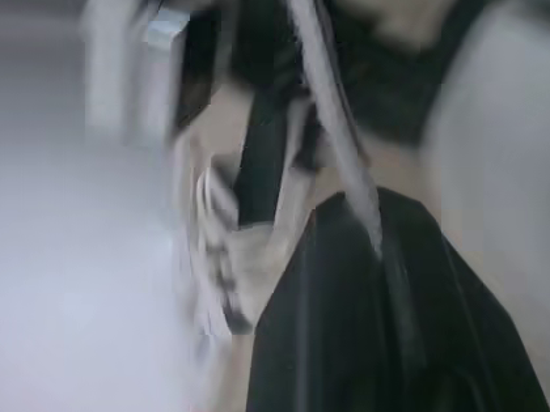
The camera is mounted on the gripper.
Q: Looking at this photo, what's the depth of the point at 383,334?
A: 6.2 cm
Q: Give the depth of the point at 443,274 relative to the camera.
A: 6.5 cm
Q: Let me know whether the point at 456,308 is farther from the camera than 2.8 cm. (yes/no)
A: Yes
Q: Estimate the camera's range to the point at 426,284.
A: 6.3 cm
